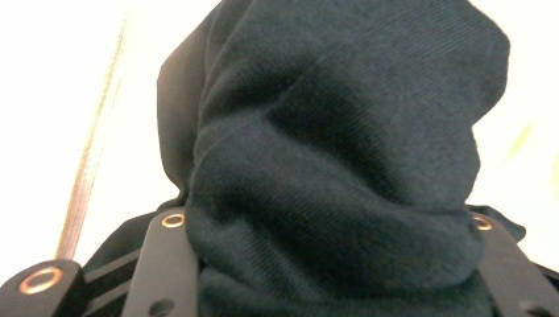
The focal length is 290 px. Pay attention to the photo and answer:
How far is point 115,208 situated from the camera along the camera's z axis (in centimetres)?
16.0

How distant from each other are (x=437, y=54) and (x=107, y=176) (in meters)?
0.18

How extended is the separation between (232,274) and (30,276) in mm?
45

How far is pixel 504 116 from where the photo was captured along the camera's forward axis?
9.22 inches

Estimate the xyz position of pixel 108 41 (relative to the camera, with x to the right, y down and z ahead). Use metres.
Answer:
(-0.124, -0.085, 0.206)

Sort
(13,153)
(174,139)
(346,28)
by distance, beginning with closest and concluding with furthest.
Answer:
(346,28)
(174,139)
(13,153)

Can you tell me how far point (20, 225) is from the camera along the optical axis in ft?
0.49

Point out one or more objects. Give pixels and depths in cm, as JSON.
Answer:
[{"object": "cloth", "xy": [342, 198], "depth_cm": 5.7}]

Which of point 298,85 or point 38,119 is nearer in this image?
point 298,85

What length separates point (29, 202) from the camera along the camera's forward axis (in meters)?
0.15

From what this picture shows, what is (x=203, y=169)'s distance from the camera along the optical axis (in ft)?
0.23

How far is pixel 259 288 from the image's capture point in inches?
2.38

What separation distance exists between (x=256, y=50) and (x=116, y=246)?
72mm

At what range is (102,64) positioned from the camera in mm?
198

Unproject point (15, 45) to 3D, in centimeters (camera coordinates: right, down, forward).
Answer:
(-17.9, -7.6, 19.2)

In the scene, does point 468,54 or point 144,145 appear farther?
point 144,145

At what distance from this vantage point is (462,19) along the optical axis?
0.198 feet

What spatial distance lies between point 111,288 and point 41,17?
0.752ft
